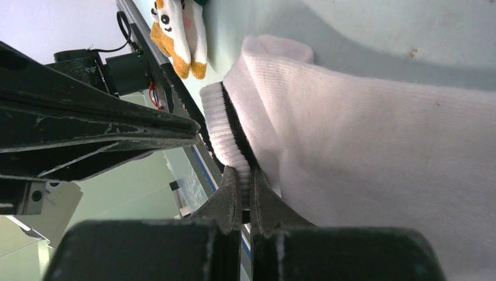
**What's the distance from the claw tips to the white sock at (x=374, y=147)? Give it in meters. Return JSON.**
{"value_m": 0.085}

